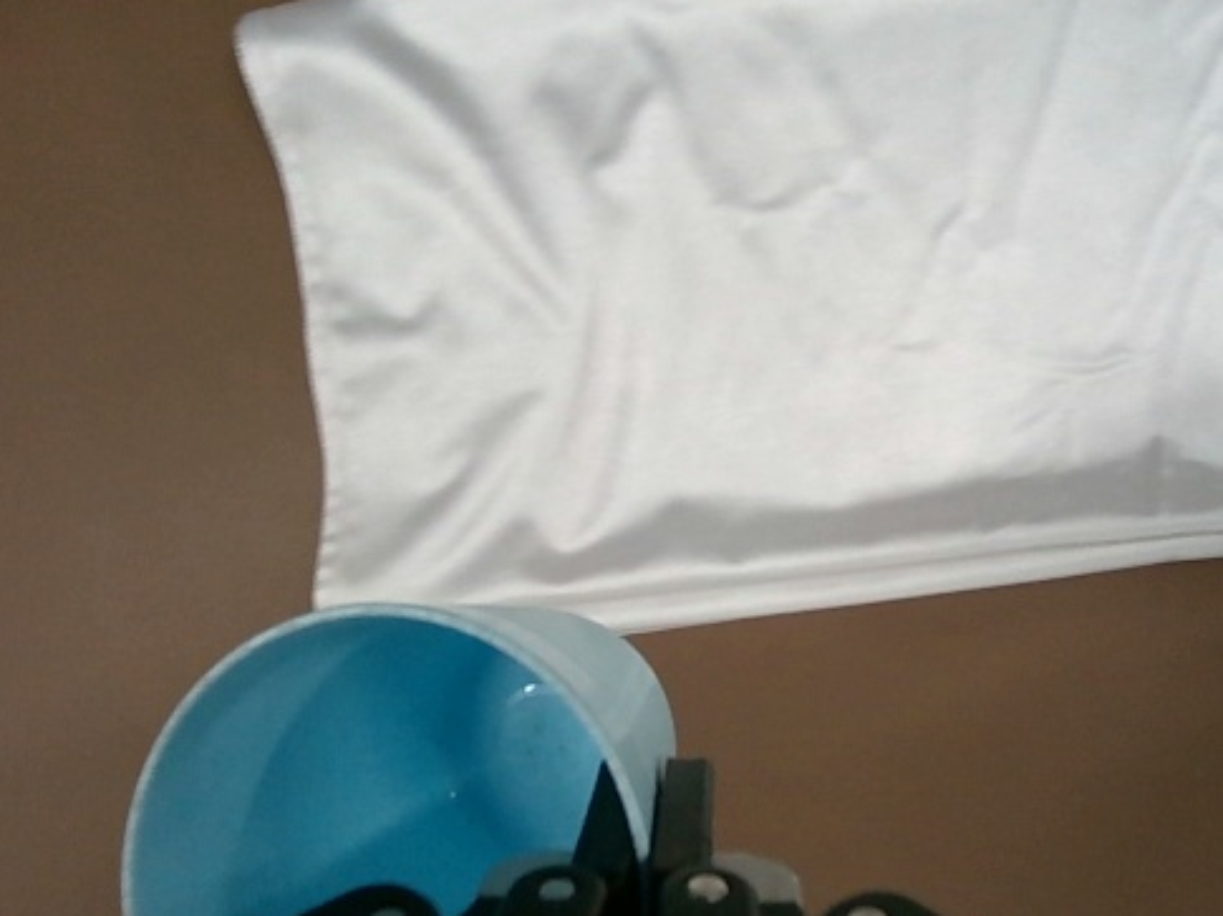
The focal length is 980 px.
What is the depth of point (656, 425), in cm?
50.7
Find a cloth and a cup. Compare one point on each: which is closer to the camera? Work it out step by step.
Cloth: pixel (1030, 228), depth ≈ 49.6 cm
Cup: pixel (409, 745), depth ≈ 20.5 cm
Comparison: 20.5 < 49.6
Closer to the camera: cup
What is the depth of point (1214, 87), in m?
0.49
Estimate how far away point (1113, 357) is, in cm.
49.5
